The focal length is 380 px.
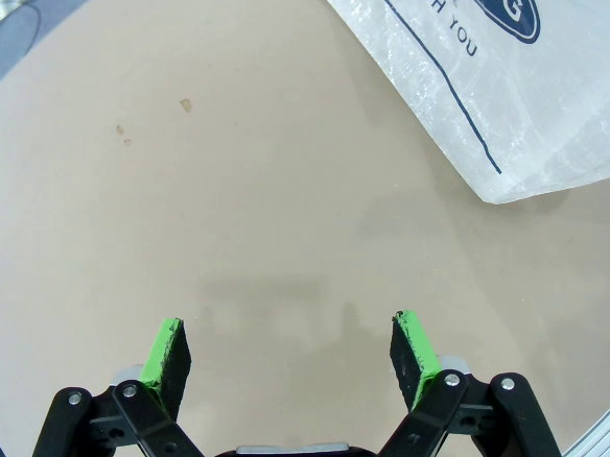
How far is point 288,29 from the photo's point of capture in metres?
0.268

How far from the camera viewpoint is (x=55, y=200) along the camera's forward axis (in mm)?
271

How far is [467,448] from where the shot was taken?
0.742ft

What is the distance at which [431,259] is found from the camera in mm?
242

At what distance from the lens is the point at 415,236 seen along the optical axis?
0.244 m

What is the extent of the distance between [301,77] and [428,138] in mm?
102

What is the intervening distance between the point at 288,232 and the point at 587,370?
0.258 metres

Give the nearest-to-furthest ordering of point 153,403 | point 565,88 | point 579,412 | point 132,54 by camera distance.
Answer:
point 153,403 < point 565,88 < point 579,412 < point 132,54

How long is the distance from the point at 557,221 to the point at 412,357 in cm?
20.0

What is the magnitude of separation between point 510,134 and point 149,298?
0.848 ft

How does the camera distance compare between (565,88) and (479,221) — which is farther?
(479,221)

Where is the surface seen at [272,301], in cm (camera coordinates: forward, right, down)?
(24.8, -2.2, 4.8)

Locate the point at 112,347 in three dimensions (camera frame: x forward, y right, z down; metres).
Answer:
(0.254, -0.148, 0.092)

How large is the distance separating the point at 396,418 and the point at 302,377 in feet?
0.237

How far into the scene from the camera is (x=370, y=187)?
25.0 cm

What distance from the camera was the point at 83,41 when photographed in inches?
11.30

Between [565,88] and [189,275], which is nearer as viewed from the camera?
[565,88]

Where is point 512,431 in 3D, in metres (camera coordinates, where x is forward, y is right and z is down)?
(0.077, 0.054, 0.052)

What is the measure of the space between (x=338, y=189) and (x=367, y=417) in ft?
0.519

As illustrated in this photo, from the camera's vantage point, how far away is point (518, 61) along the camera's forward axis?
152 mm

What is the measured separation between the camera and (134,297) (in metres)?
0.257

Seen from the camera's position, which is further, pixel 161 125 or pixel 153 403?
pixel 161 125

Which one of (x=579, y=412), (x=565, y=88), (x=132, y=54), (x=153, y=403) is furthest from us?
(x=132, y=54)
